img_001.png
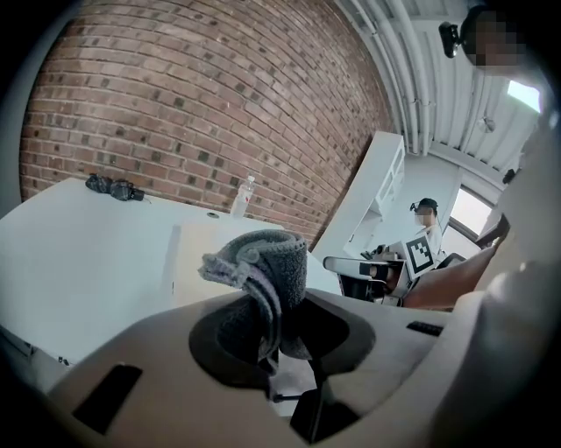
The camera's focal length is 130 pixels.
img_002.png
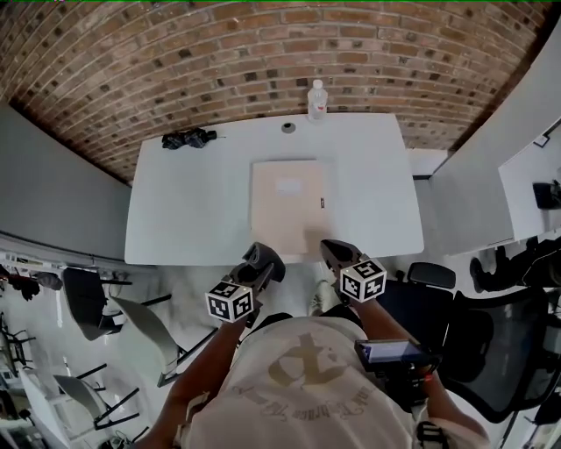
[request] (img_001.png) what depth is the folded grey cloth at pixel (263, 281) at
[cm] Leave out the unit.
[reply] 7.4
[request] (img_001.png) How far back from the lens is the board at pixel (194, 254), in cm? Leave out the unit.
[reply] 32.5
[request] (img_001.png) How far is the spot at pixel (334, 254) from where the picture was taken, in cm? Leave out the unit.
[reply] 112.6
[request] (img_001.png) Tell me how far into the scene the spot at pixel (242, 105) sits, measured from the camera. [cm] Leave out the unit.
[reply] 46.5
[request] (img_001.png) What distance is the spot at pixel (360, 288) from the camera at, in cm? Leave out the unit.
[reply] 19.1
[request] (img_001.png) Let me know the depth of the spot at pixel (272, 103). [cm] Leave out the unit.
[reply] 52.0
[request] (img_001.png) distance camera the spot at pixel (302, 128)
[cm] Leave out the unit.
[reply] 66.7
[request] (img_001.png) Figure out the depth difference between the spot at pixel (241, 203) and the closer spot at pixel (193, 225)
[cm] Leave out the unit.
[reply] 18.6
